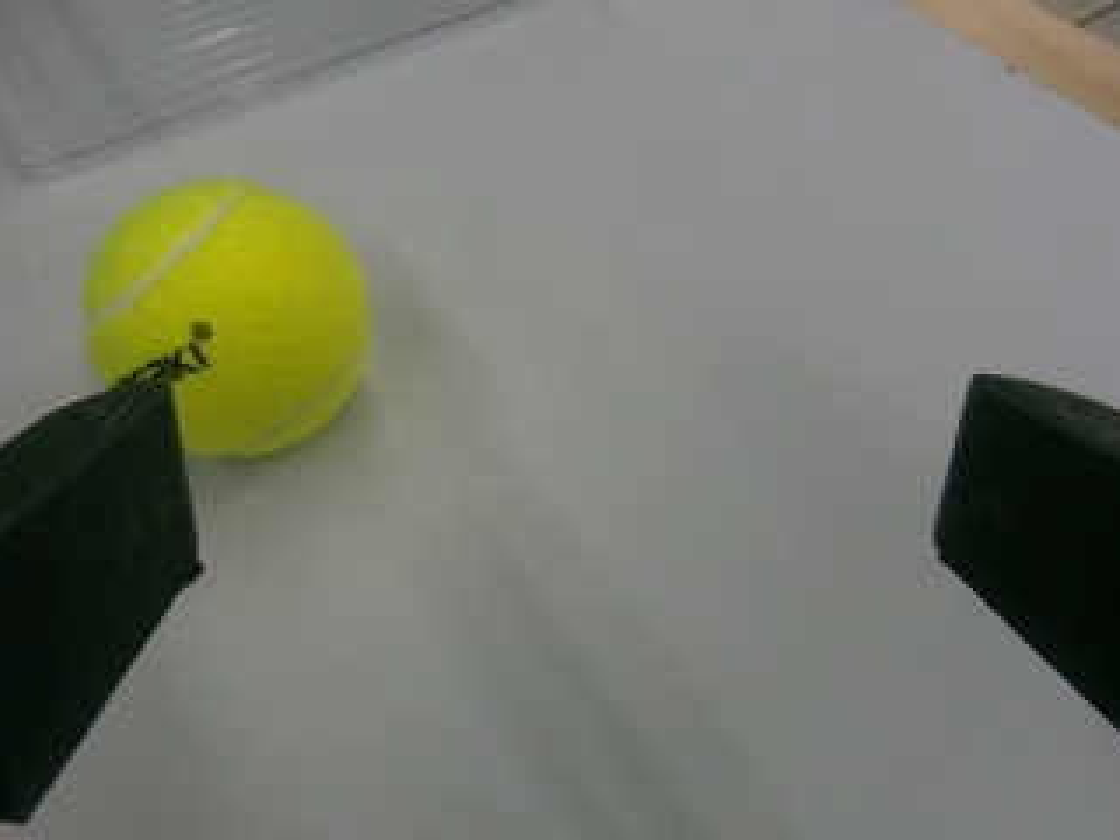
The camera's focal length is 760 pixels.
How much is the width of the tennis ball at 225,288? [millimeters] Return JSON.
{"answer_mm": 61}
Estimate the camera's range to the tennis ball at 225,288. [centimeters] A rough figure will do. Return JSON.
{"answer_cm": 16}
